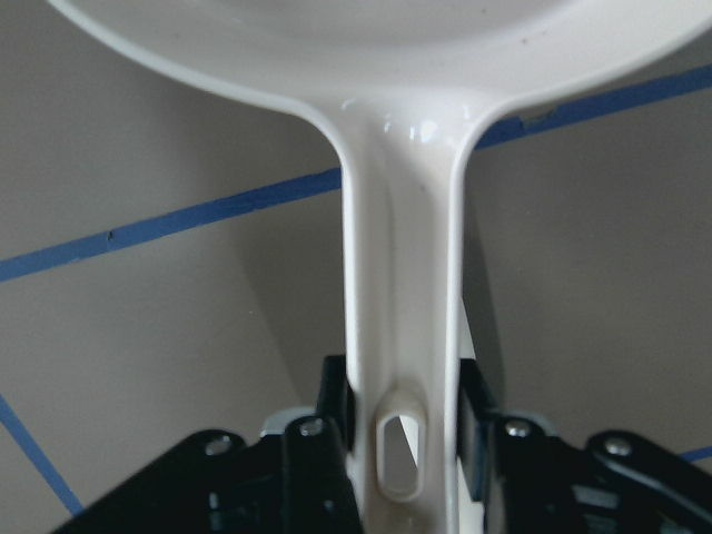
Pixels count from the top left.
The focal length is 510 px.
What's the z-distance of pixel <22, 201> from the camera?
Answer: About 22.1 centimetres.
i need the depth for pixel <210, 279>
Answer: That's 24.1 centimetres.
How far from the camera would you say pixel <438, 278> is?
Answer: It's 14.2 centimetres away.
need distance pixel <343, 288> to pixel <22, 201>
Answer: Best guess: 14.5 centimetres.
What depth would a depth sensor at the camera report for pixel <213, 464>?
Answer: Pixel <213, 464> sits about 9.6 centimetres away.
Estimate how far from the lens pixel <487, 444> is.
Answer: Its depth is about 10.8 centimetres.
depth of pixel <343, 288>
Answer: I'd say 24.4 centimetres.
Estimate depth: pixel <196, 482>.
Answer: Its depth is about 9.3 centimetres.
